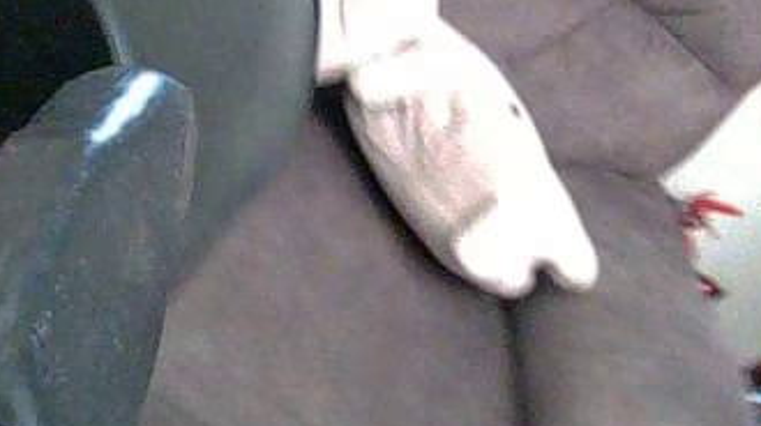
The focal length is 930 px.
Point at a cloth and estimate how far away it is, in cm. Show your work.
Position in the image: (446, 132)
Opposite edges: (373, 171), (513, 90)
Apparent span = sqrt((513 - 373)^2 + (171 - 90)^2) = 162 px
Real span: about 15.7 cm
Distance from the camera = focal length * real span / apparent span = 930 * 15.7 / 162 = 90.1 cm
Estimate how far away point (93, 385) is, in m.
0.070
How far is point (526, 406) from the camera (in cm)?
87.0
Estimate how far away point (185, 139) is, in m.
0.097
